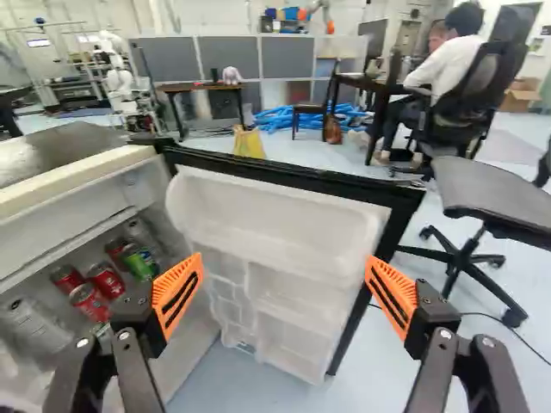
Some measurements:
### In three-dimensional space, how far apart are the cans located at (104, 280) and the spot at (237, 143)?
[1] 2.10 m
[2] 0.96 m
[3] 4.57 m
1

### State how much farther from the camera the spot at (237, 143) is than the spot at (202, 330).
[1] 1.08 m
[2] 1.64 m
2

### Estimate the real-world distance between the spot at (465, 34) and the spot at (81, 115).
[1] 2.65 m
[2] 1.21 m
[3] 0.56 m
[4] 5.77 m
4

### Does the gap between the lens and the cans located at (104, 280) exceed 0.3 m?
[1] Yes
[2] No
1

